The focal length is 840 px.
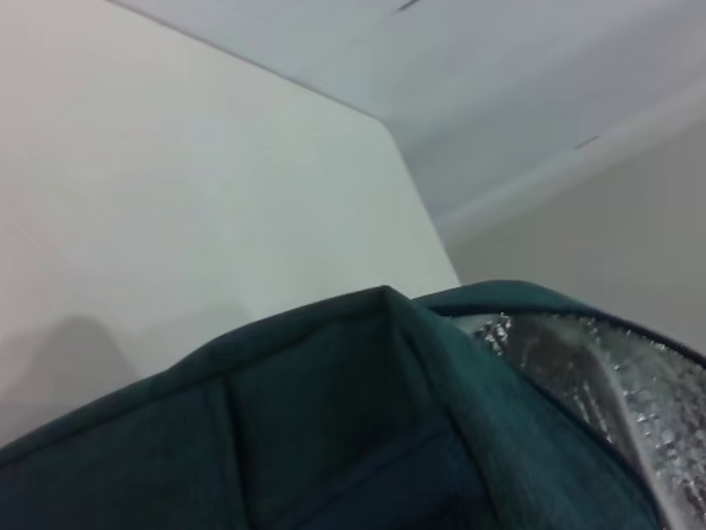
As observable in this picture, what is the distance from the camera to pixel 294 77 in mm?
663

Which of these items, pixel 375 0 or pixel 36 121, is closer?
pixel 36 121

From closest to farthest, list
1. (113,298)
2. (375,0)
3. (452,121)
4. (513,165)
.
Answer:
(113,298) < (375,0) < (452,121) < (513,165)

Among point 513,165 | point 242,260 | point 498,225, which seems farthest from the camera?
point 498,225

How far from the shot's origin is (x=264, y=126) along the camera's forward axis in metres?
0.57

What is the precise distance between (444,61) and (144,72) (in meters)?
0.36

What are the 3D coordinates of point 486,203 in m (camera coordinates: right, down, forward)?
(0.209, -0.097, 1.330)

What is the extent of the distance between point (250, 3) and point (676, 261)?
1.04m

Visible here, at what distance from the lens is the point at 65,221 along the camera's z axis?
346 mm

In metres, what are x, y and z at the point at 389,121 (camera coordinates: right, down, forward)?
(0.036, -0.144, 0.847)

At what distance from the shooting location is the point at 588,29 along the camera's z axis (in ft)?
2.65

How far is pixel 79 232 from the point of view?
13.79 inches

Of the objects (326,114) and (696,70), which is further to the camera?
(696,70)

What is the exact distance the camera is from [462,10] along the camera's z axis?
66.5cm

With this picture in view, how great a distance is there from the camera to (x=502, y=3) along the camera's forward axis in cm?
68.1

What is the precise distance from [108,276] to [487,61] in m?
0.53

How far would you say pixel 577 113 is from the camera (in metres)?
1.06

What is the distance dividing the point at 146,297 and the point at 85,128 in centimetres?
8.5

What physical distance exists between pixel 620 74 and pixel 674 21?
0.11 m

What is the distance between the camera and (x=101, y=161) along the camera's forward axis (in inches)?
15.29

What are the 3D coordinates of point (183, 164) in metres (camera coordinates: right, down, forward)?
(-0.090, -0.054, 0.452)

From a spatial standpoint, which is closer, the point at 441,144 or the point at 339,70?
the point at 339,70
